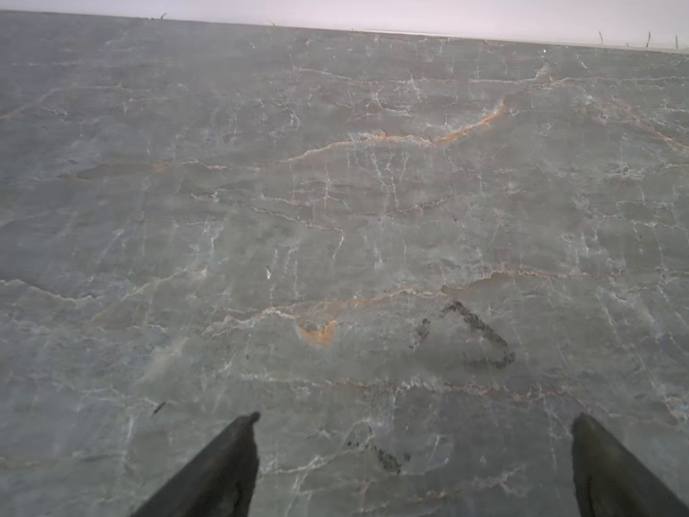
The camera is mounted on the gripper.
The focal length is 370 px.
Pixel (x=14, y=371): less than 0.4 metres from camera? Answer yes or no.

yes

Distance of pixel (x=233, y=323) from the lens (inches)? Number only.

8

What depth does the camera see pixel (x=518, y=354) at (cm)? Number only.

17

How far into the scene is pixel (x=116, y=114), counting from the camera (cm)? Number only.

34

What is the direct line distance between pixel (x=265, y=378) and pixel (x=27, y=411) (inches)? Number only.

4

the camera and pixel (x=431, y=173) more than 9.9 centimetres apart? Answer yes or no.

yes

